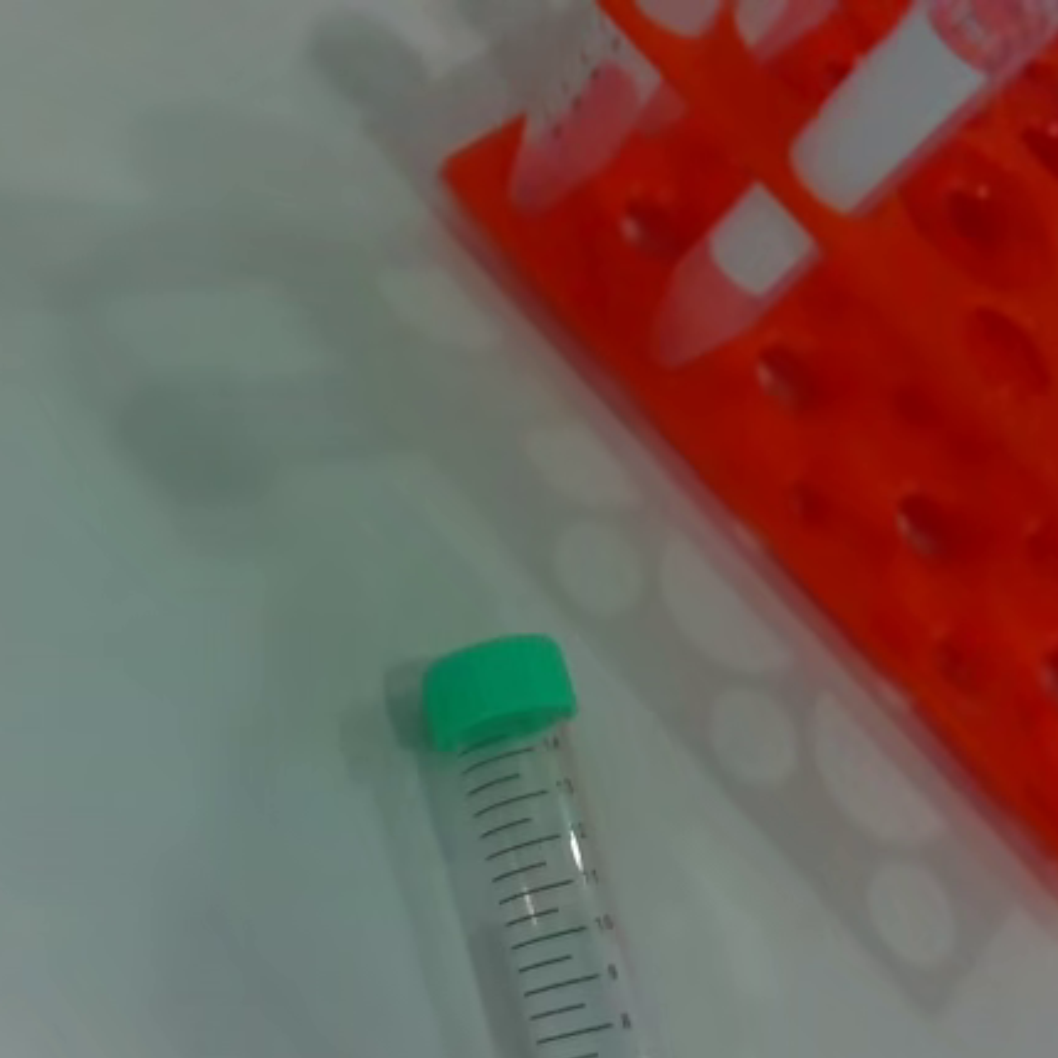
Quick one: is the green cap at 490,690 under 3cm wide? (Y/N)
Y
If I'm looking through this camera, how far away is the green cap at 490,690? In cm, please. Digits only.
20.6
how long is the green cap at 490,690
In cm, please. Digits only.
2.1
